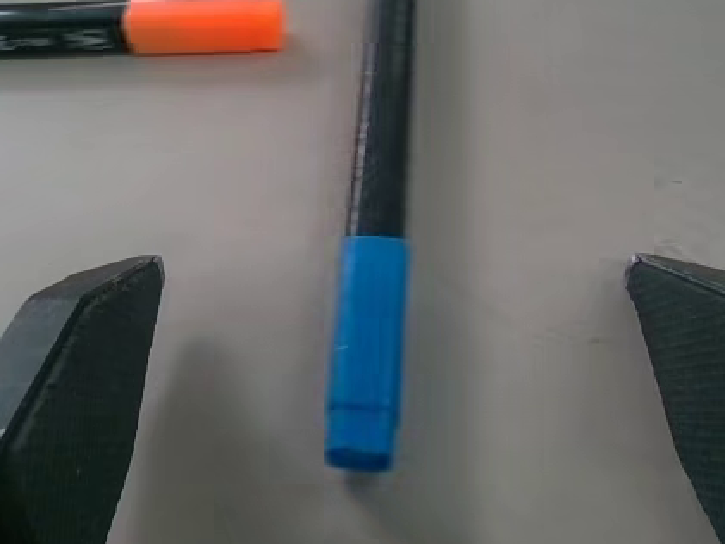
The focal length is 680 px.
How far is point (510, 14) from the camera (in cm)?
15.2
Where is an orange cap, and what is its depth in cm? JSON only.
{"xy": [204, 24], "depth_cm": 14.8}
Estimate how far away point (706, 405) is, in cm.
7.9
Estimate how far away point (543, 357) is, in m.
0.102
